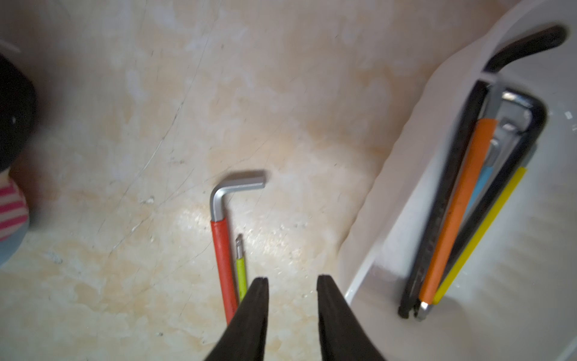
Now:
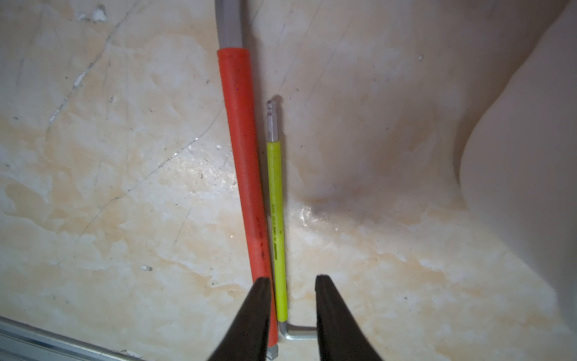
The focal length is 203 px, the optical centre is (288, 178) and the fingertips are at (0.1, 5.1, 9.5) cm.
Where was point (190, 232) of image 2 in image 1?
[190, 308]
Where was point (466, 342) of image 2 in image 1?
out of view
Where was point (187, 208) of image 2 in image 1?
[189, 293]
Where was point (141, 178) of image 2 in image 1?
[162, 277]
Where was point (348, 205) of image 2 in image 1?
[285, 287]
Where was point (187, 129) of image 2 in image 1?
[192, 250]
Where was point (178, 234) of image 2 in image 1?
[183, 310]
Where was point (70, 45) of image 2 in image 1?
[132, 213]
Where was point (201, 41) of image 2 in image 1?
[202, 211]
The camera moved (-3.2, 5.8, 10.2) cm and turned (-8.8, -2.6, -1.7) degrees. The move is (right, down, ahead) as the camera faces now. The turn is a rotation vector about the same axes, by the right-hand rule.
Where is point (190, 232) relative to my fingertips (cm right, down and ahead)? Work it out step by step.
Match in image 1: (190, 308)
Lens distortion: small, but non-square pixels can throw off triangulation
Estimated depth ≈ 13.5 cm
Right of the camera ≈ -6.5 cm
Down from the camera ≈ 3.3 cm
Offset = (right, down, depth) - fingertips = (-6.5, 3.3, 13.5) - (0.1, 5.1, 9.5) = (-6.6, -1.8, 4.0) cm
If I closed now, would that point be between the fingertips? no
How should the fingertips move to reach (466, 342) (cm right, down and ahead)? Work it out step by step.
Match in image 1: out of view, so can't triangulate
Estimated depth ≈ 15.6 cm
Right of the camera ≈ 13.8 cm
Down from the camera ≈ 11.8 cm
Offset = (right, down, depth) - fingertips = (13.8, 11.8, 15.6) - (0.1, 5.1, 9.5) = (13.7, 6.7, 6.1) cm
If I closed now, would that point be between the fingertips? no
